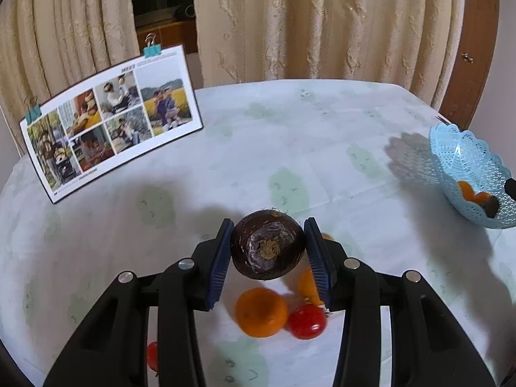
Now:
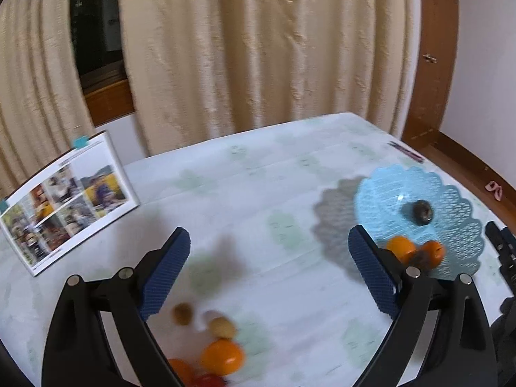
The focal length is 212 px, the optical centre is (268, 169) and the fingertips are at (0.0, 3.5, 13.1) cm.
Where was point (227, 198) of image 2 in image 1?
[303, 129]
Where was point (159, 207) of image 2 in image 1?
[230, 130]
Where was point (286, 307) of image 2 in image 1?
[377, 228]
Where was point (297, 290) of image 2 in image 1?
[385, 214]
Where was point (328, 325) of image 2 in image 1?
[415, 250]
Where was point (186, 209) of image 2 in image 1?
[262, 133]
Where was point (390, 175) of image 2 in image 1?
[449, 133]
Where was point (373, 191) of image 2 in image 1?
[436, 142]
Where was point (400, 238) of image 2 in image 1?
[466, 184]
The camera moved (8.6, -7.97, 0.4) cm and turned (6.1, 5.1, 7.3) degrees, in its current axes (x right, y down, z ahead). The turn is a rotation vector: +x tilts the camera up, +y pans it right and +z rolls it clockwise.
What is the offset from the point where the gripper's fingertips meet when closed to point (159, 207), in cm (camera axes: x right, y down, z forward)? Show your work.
Match in image 1: (230, 130)
Lens distortion: too large to triangulate
Depth by eye ≈ 31.4 cm
Right of the camera ≈ -18.2 cm
Down from the camera ≈ 6.3 cm
Offset = (right, down, depth) − fingertips = (-18.2, 6.3, 31.4) − (0.0, 3.5, 13.1) = (-18.2, 2.8, 18.3) cm
Between the fingers? no
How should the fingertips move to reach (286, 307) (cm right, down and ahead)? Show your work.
Match in image 1: (377, 228)
Lens distortion: too large to triangulate
Depth by eye ≈ 19.3 cm
Right of the camera ≈ 1.9 cm
Down from the camera ≈ 14.9 cm
Offset = (right, down, depth) − fingertips = (1.9, 14.9, 19.3) − (0.0, 3.5, 13.1) = (1.9, 11.4, 6.2) cm
Between the fingers? no
